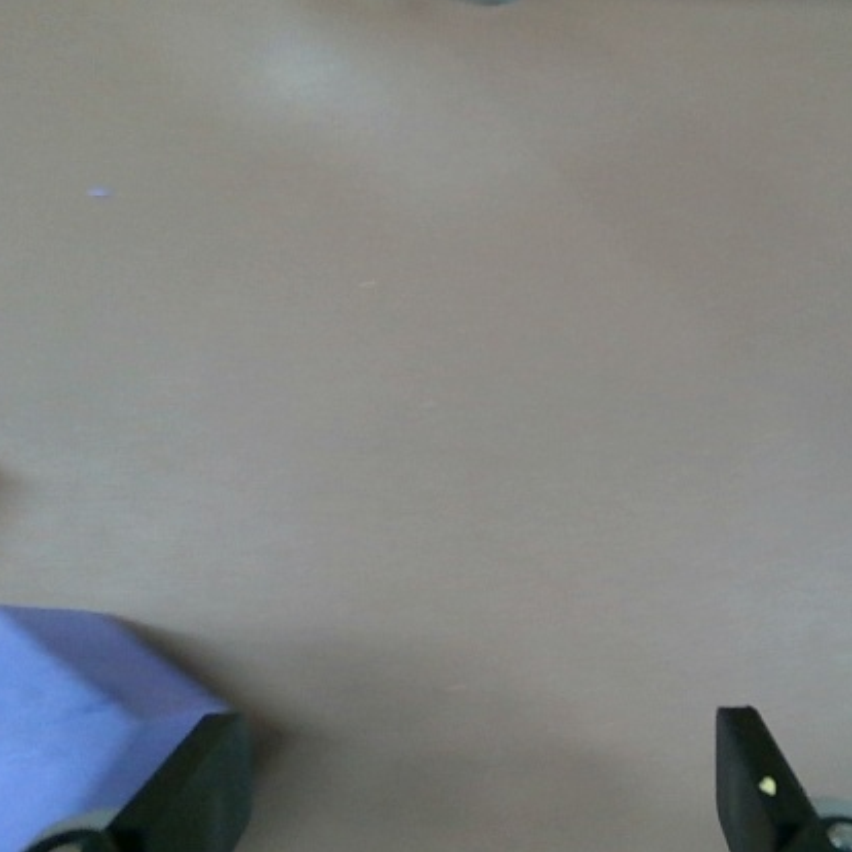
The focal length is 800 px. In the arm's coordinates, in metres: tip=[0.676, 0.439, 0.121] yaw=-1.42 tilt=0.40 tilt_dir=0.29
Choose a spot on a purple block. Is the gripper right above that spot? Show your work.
Purple block: pixel (48, 715)
Going straight down, the gripper lands at: (523, 693)
Offset right in the picture ~ -0.133 m
Offset up in the picture ~ -0.003 m
Picture right, in the arm's axes = (cos(yaw), sin(yaw)) = (cos(-1.42), sin(-1.42)) = (0.150, -0.989)
Picture up, in the arm's axes = (-sin(yaw), cos(yaw)) = (0.989, 0.150)
Move = offset right * picture right + offset up * picture up = -0.133 * (0.150, -0.989) + (-0.003) * (0.989, 0.150) = (-0.023, 0.131) m
Target = tip + move = (0.676, 0.439) + (-0.023, 0.131) = (0.653, 0.570) m
Length of the move = sqrt((-0.023)**2 + 0.131**2) = 0.133 m
Lined up (within 0.02 m)? 0.133 >= 0.02, so no
